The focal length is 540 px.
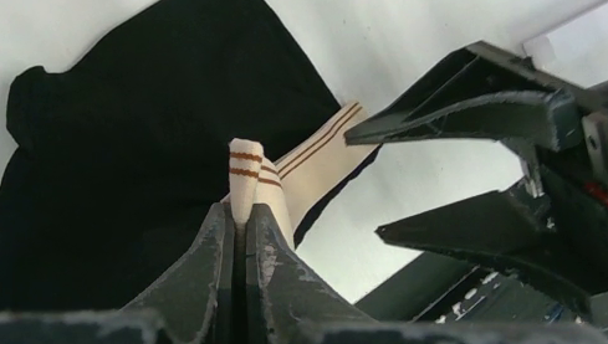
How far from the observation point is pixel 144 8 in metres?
0.307

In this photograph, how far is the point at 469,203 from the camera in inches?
12.51

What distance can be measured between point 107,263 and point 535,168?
0.222 m

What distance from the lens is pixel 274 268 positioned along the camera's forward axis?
95 millimetres

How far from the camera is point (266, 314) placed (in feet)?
0.245

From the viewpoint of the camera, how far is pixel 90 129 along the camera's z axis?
283 millimetres

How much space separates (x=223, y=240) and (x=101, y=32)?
229mm

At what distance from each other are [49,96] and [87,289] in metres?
0.106

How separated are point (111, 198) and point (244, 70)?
0.114 m

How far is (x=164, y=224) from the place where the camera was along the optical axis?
30.0 centimetres

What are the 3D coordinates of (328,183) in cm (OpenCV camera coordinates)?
(1.4, 0.7, 34.1)

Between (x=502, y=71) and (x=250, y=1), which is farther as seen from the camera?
(x=250, y=1)

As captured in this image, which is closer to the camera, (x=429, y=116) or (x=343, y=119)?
(x=429, y=116)

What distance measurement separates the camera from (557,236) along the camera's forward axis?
27.1cm

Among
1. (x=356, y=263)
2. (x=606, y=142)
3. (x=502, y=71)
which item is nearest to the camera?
(x=606, y=142)

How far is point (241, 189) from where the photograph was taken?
0.464 feet

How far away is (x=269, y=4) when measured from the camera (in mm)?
348

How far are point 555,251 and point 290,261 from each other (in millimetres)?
205

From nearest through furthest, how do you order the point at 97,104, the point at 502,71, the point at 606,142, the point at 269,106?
the point at 606,142, the point at 502,71, the point at 97,104, the point at 269,106

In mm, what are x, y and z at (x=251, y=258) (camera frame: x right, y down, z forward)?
(-10, 16, 100)

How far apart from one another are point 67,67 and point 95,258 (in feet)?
0.348

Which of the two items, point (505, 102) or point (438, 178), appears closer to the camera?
point (505, 102)

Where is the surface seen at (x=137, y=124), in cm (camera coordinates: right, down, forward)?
(-9.5, -2.7, 29.7)
